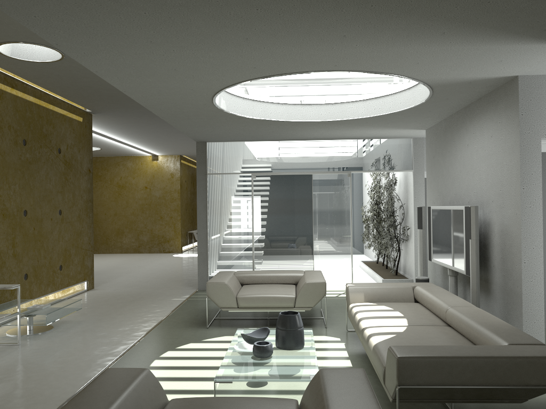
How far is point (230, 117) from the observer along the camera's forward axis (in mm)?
6384

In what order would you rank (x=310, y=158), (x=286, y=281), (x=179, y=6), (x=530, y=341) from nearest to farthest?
(x=179, y=6)
(x=530, y=341)
(x=286, y=281)
(x=310, y=158)

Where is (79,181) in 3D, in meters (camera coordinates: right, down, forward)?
(-3.43, -0.41, 8.36)

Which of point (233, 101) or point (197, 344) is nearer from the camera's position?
point (197, 344)

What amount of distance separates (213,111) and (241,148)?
104 inches

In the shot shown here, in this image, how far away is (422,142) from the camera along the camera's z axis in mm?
8437

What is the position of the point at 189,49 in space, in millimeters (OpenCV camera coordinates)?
(-638, -1188, 3614)

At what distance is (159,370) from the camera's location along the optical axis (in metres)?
4.32

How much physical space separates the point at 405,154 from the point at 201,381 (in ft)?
19.1

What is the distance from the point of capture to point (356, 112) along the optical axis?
650 centimetres

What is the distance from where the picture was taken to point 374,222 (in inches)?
413

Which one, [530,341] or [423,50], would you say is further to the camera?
[423,50]

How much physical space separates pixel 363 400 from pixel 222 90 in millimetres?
3511

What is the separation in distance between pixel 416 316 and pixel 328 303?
2.86 metres

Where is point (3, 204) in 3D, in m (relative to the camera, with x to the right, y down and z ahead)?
(-3.52, 0.00, 6.17)

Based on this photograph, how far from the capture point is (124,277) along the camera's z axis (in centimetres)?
1037

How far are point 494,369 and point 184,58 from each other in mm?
3145

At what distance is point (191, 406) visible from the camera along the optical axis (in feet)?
8.28

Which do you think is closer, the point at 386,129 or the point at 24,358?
the point at 24,358

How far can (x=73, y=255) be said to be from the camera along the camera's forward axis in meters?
8.11

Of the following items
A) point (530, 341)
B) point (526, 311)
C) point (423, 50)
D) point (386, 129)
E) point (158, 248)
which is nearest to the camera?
point (530, 341)

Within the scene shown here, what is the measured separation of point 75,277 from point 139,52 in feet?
18.5

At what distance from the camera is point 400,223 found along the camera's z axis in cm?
910
